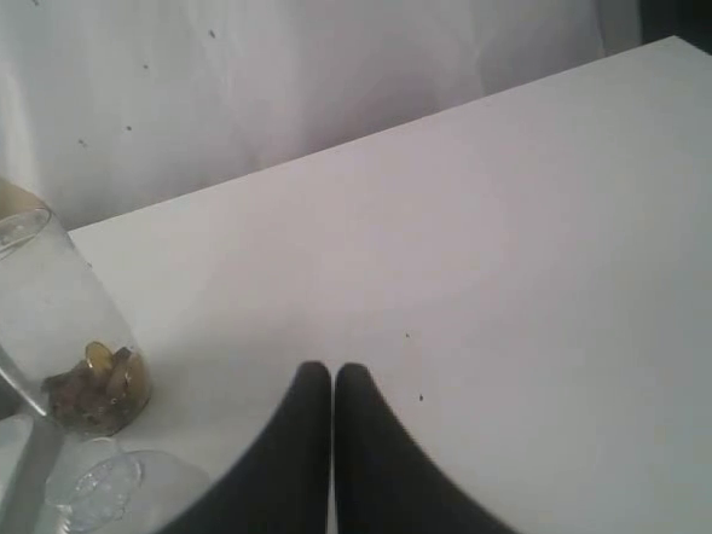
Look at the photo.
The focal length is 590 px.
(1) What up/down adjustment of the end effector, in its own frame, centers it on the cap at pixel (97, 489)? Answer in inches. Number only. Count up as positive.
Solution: -7.7
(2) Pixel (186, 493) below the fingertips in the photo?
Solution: yes
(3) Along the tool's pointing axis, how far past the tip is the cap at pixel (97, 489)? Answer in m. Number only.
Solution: 0.210
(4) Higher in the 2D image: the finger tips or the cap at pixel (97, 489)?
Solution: the finger tips
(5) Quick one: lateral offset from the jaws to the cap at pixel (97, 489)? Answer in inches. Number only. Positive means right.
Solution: -5.7
